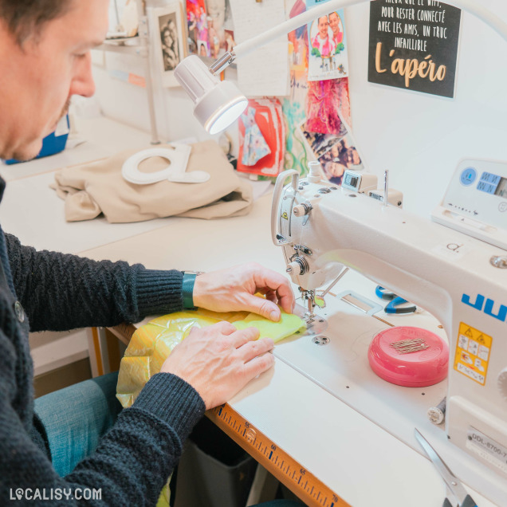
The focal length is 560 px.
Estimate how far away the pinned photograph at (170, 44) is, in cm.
209.6
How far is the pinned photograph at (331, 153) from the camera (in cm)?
156.3
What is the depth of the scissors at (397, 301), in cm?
110.4
